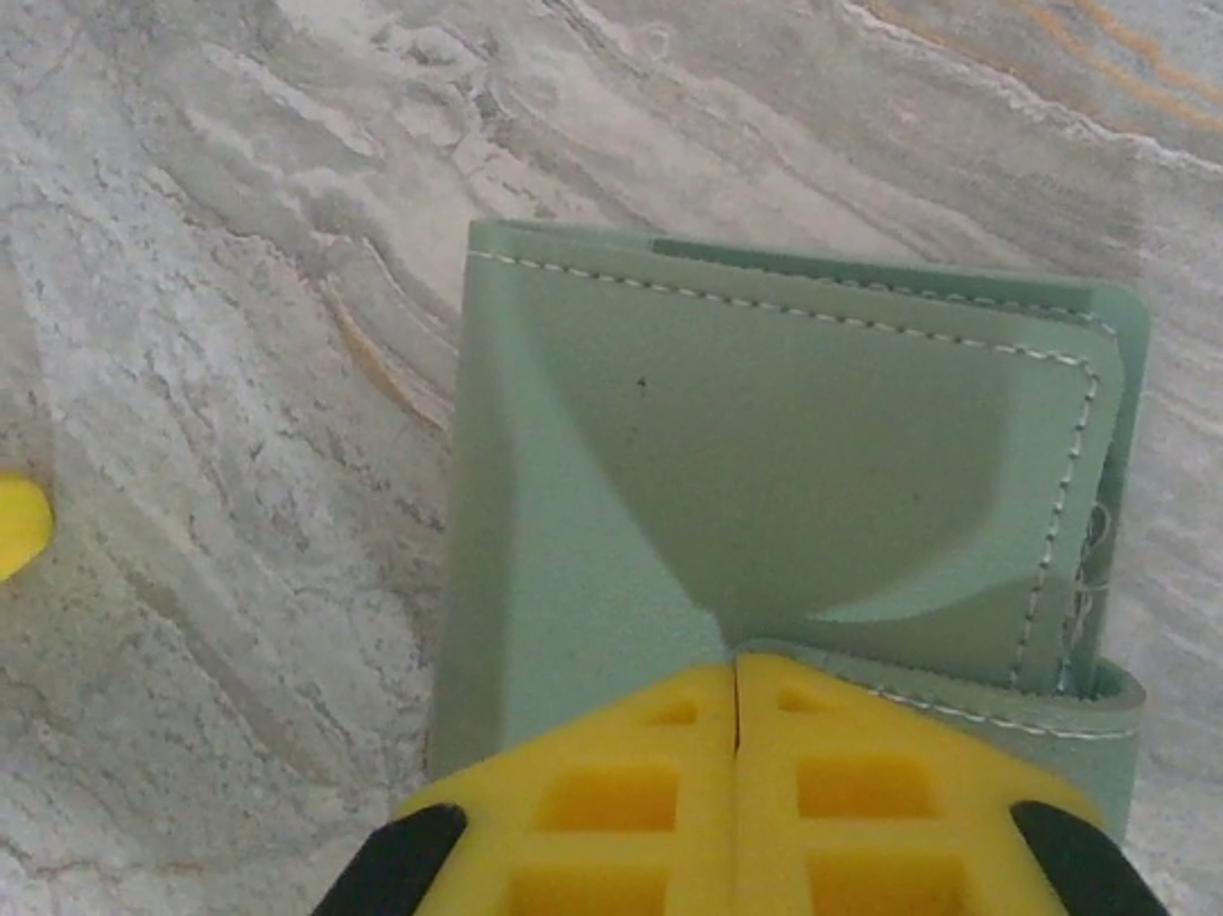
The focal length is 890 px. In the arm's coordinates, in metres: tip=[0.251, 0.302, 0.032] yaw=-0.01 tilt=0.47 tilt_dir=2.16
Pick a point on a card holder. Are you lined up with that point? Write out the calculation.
Card holder: pixel (772, 485)
Going straight down, the gripper lands at: (779, 642)
Gap right in the image ≈ 0.004 m
Gap up in the image ≈ 0.023 m
Image right, in the arm's axes = (cos(yaw), sin(yaw)) = (cos(-0.01), sin(-0.01)) = (1.000, -0.010)
Image up, in the arm's axes = (-sin(yaw), cos(yaw)) = (0.010, 1.000)
Move = gap right × image right + gap up × image up = 0.004 × (1.000, -0.010) + 0.023 × (0.010, 1.000) = (0.004, 0.023) m
Goal = tip + move = (0.251, 0.302) + (0.004, 0.023) = (0.255, 0.325) m
Length of the move = √(0.004² + 0.023²) = 0.023 m
Lined up (within 0.02 m)? 0.023 ≥ 0.02, so no
